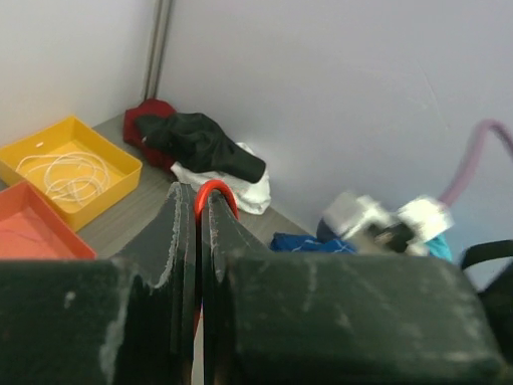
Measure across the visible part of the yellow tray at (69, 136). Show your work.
True span ≈ 21.3 cm
Edges: (24, 138), (116, 202)
Span in the image = √((116 - 24)² + (202 - 138)²) = 112 px
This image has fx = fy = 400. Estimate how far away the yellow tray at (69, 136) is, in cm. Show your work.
Depth = focal length × true span / span in the image = 400 × 21.3 / 112 = 76.1 cm
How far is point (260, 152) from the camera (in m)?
0.862
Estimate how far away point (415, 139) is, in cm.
65.8
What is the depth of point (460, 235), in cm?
67.1
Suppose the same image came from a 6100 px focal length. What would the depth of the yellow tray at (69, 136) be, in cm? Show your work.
Depth = focal length × true span / span in the image = 6100 × 21.3 / 112 = 1160.1 cm
